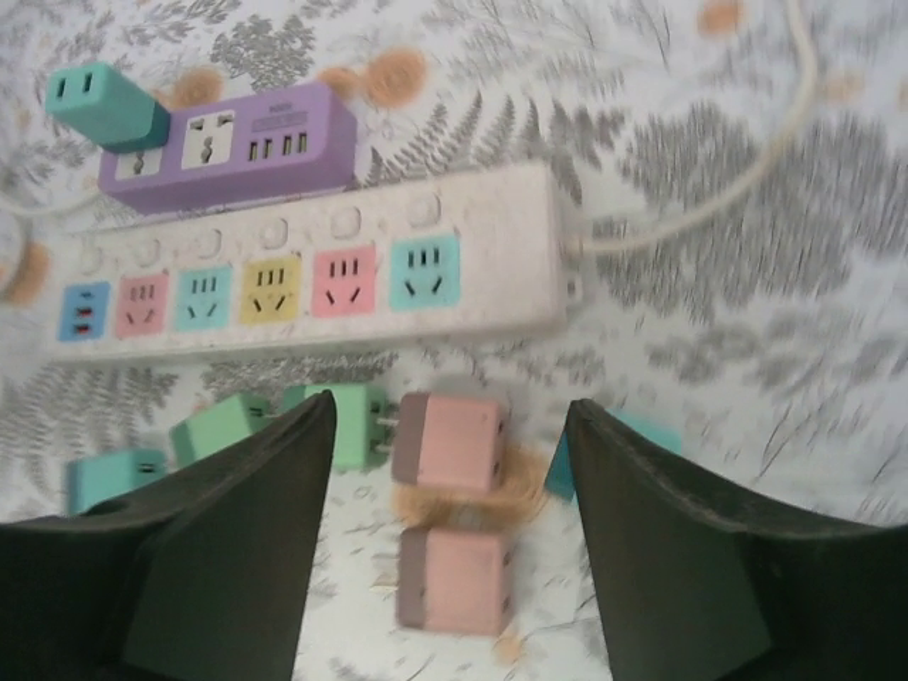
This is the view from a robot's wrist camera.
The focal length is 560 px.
(1) If this photo were flipped top-to-bottom, would the purple power strip appear to the right or left of the teal USB plug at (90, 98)?
Solution: right
(2) If the teal USB plug is tapped gently on its right side as the camera sees it, so it shifts a bit, are the purple power strip and the teal USB plug further apart or closer together afterwards?
Solution: further apart
